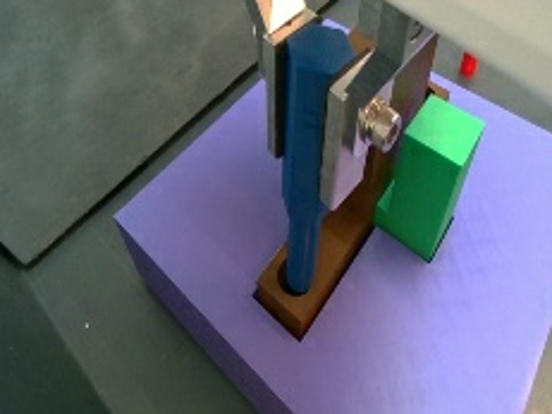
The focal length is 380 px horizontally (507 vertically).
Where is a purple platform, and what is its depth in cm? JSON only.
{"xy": [407, 396], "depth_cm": 17.7}
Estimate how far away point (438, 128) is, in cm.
18.4
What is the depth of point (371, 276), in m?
0.209
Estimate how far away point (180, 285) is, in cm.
20.9
